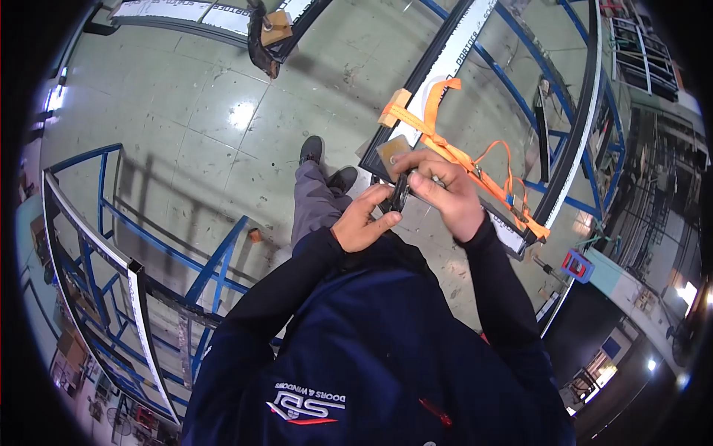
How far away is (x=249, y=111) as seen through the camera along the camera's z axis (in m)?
1.015

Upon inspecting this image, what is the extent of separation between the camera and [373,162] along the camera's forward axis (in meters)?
0.433

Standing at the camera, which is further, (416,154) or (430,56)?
(430,56)

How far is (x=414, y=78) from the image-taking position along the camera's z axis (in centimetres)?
40.6

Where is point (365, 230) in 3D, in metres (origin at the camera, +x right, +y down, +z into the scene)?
(-0.003, 0.012, 0.361)

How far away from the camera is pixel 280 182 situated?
1.212 metres

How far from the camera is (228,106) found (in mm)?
967

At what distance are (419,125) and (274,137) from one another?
0.958 meters

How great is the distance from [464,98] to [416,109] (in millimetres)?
1142

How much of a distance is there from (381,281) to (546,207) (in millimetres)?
662

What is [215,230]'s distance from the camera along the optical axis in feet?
4.059

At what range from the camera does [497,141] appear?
54.84 inches

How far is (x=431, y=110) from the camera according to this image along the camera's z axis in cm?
39.1

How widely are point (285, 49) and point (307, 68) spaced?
2.737ft

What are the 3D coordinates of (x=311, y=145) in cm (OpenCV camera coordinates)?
(-28.9, -39.9, 110.9)

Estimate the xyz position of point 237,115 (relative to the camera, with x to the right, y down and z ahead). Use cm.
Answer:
(-71.3, -59.1, 100.4)

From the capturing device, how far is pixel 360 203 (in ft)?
1.201

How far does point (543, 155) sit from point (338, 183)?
1.446m

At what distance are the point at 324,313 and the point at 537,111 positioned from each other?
1735 millimetres
